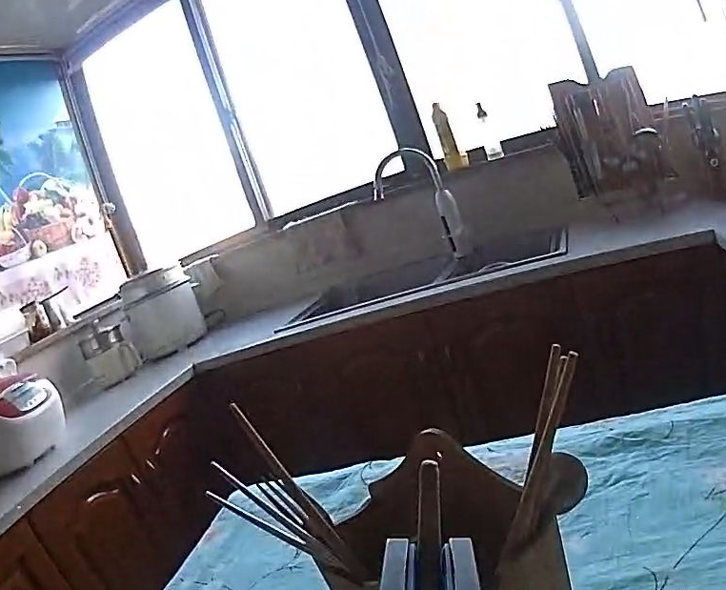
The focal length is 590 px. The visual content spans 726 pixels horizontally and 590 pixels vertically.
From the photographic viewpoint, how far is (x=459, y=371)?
1.405m

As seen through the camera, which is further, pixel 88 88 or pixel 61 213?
pixel 88 88

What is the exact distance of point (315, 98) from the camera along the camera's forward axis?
2.120 metres

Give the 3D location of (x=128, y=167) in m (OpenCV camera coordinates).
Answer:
(-1.042, -0.598, 2.438)

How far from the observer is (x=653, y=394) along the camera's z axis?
49.07 inches

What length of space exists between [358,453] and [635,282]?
849 millimetres

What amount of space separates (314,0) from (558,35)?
0.887 meters

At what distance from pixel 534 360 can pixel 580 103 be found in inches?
28.73

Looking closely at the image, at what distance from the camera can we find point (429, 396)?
4.751 ft

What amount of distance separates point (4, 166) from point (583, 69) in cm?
212.2

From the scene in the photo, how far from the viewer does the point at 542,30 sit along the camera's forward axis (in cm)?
178.9

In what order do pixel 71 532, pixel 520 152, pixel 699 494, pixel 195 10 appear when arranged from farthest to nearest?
pixel 195 10, pixel 520 152, pixel 71 532, pixel 699 494

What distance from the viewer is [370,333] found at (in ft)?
4.769

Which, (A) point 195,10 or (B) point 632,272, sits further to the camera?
(A) point 195,10

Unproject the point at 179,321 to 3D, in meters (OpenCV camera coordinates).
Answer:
(-0.641, 0.077, 1.988)

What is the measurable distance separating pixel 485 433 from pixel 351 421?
1.180 ft

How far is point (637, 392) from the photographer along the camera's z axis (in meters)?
1.261

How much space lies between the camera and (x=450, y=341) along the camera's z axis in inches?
54.88

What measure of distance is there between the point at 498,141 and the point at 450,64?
33.9cm

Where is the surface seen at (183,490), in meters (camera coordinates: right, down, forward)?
(-0.495, 0.508, 1.474)

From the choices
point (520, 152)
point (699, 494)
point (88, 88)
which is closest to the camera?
point (699, 494)

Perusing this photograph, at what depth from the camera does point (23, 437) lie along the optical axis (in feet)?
3.952

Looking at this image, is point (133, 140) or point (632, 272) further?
point (133, 140)
